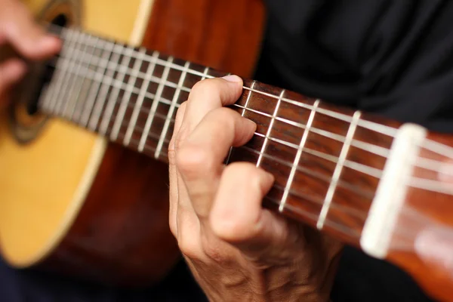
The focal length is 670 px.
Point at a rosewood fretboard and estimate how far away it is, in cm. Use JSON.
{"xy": [281, 141], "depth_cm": 35.1}
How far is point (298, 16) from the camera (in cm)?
49.9
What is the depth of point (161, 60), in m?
0.446
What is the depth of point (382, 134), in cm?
31.5
